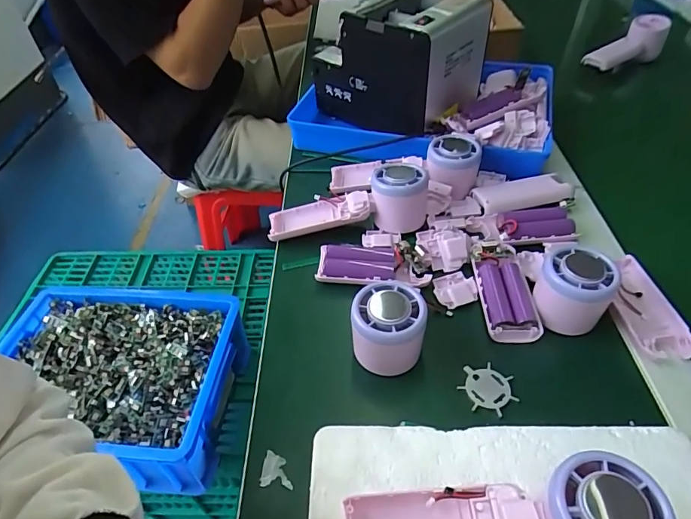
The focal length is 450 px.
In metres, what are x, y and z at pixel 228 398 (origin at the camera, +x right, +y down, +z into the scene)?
(-0.187, 0.223, 0.716)

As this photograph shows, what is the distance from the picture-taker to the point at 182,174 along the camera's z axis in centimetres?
91.0

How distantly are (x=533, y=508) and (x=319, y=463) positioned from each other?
131 millimetres

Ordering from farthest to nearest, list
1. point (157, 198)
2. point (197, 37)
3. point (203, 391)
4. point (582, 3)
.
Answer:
point (157, 198) → point (582, 3) → point (197, 37) → point (203, 391)

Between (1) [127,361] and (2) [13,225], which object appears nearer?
(1) [127,361]

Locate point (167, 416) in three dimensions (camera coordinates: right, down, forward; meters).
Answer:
(-0.245, 0.216, 0.614)

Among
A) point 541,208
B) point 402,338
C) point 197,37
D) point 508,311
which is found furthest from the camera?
point 197,37

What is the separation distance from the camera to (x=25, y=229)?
1726mm

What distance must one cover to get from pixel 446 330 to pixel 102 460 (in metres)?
0.269

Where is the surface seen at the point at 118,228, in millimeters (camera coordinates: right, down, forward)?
(-859, -118, 1692)

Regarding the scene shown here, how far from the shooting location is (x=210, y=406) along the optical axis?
0.602 m

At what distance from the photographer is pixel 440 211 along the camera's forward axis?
0.480 metres

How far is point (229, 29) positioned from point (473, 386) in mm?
700

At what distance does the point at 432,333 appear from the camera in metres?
0.385

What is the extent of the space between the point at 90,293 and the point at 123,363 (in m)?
0.162

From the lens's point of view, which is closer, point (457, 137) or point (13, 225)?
point (457, 137)

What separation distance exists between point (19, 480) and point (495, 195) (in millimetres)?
455

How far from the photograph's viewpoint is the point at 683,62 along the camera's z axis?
36.04 inches

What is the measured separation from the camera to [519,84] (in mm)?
551

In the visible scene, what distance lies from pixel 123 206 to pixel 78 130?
22.30 inches

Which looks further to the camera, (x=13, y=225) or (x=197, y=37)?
(x=13, y=225)

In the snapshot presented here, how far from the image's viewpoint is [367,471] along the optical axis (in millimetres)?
291

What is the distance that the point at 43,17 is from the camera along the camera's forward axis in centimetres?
218.2
